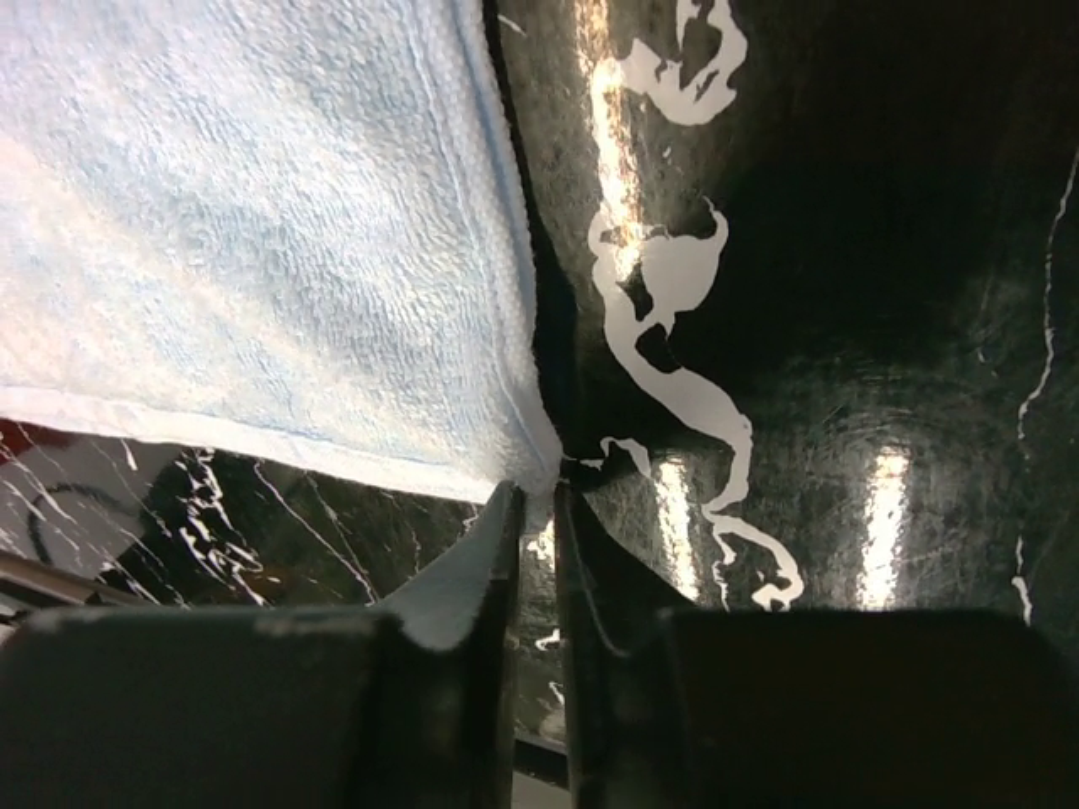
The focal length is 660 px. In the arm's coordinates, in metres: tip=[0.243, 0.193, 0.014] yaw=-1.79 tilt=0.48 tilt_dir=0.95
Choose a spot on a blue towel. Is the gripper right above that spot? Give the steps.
Blue towel: at (253, 219)
Going straight down, the gripper lands at: (538, 497)
Gap right in the picture ≈ -0.064 m
Gap up in the picture ≈ 0.056 m
Picture right, in the arm's axes = (cos(yaw), sin(yaw)) = (cos(-1.79), sin(-1.79)) = (-0.217, -0.976)
Picture up, in the arm's axes = (-sin(yaw), cos(yaw)) = (0.976, -0.217)
Move = gap right · picture right + gap up · picture up = -0.064 · (-0.217, -0.976) + 0.056 · (0.976, -0.217) = (0.069, 0.050) m
New position = tip + move = (0.243, 0.193) + (0.069, 0.050) = (0.312, 0.243) m
Distance to move = √(0.069² + 0.050²) = 0.085 m
Lined up (within 0.02 m)? 0.085 ≥ 0.02, so no
